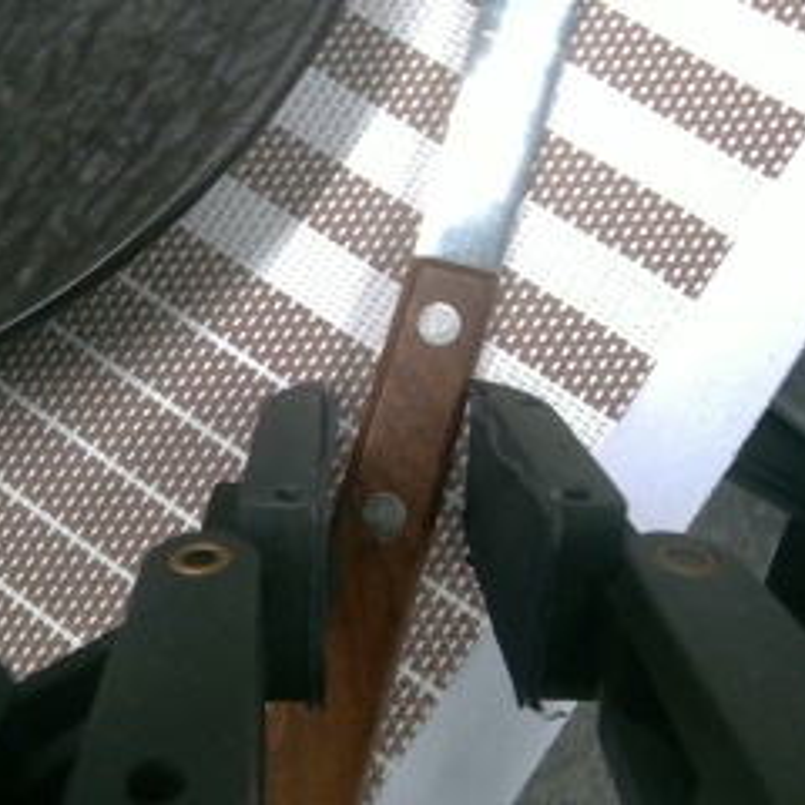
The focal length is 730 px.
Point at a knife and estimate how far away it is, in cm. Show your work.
Pixel: (397, 467)
Edge pixels: (373, 387), (460, 411)
Span in pixels = √((460 - 373)² + (411 - 387)²) = 90 px
True span ≈ 1.2 cm
Depth = focal length · true span / span in pixels = 730 · 1.2 / 90 = 9.7 cm
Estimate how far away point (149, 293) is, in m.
0.117
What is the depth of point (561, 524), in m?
0.069
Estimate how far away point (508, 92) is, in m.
0.115
